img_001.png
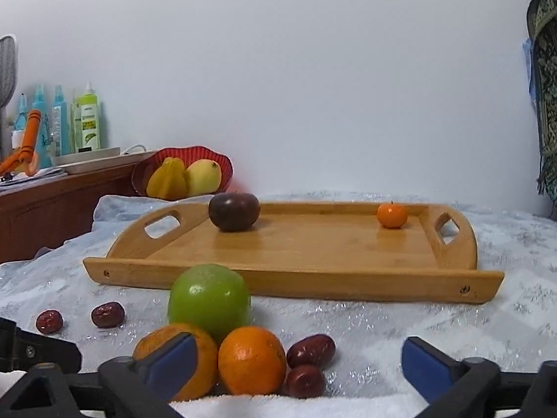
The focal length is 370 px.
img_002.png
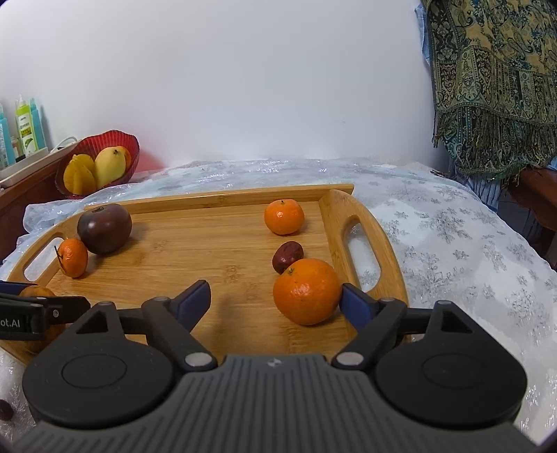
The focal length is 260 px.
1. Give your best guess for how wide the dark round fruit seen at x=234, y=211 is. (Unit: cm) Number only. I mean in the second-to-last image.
6.4
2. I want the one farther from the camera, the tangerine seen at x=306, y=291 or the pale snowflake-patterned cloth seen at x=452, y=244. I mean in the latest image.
pale snowflake-patterned cloth
